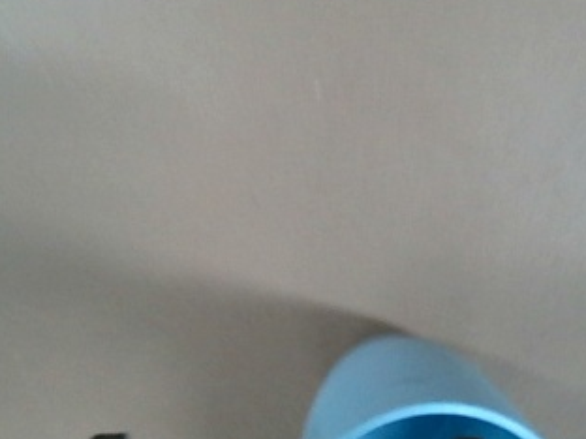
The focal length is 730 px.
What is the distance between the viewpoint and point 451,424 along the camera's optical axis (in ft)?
0.899

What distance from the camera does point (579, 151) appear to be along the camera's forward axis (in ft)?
0.885

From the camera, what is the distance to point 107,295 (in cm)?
28.3

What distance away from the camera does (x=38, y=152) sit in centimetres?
27.8

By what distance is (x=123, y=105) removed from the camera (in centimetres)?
27.4

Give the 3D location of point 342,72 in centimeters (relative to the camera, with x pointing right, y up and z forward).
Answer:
(1.9, 5.5, 27.0)

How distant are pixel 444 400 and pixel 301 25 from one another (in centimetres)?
15.0

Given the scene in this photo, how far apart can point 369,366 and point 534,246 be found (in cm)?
8.6

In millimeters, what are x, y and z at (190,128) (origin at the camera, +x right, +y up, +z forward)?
(-38, 34, 274)

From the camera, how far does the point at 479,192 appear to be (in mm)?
273

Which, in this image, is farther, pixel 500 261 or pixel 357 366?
pixel 500 261

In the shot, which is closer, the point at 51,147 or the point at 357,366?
the point at 357,366

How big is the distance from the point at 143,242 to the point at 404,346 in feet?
0.346

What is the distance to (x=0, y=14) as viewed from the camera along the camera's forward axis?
27.2 centimetres

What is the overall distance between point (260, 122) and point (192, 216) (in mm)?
44

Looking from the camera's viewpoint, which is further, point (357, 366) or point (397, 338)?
point (397, 338)

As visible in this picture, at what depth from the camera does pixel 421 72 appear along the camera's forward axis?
0.269 meters

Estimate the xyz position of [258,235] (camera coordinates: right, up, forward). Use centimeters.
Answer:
(-1.3, -0.6, 27.8)

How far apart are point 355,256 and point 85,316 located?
0.107 meters

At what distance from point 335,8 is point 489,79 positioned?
0.207 feet

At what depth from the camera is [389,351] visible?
0.252 m
